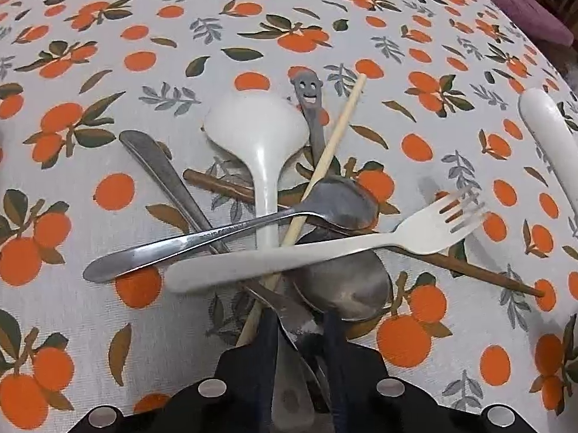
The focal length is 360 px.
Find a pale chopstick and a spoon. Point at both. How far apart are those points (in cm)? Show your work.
Pale chopstick: pixel (319, 173), depth ≈ 17.5 cm
Spoon: pixel (339, 202), depth ≈ 16.4 cm
Gap in the image plane ≈ 1.7 cm
Depth gap = 17.5 - 16.4 = 1.1 cm
Total distance = √(gap in the image plane² + depth gap²) = √(1.7² + 1.1²) = 2.0 cm
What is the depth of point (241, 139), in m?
0.17
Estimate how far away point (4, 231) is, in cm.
13.4
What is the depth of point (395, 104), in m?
0.22
